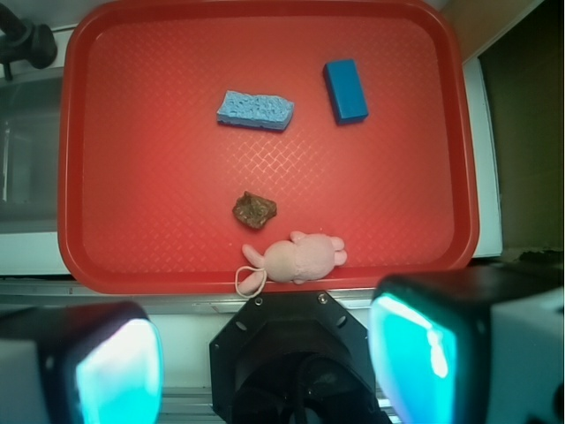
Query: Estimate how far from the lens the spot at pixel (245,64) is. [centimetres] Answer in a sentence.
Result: Seen from the camera, the spot at pixel (245,64) lies at a depth of 29.6 cm.
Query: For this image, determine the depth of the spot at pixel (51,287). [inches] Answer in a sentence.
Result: In camera coordinates, the spot at pixel (51,287) has a depth of 11.0 in.
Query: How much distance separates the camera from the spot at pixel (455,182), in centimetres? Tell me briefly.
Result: The depth of the spot at pixel (455,182) is 29.0 cm.
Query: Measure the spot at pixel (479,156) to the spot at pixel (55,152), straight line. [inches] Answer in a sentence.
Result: The straight-line distance between the spot at pixel (479,156) and the spot at pixel (55,152) is 17.6 in.
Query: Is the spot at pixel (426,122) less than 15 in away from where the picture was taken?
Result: Yes
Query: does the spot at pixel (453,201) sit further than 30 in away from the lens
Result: No
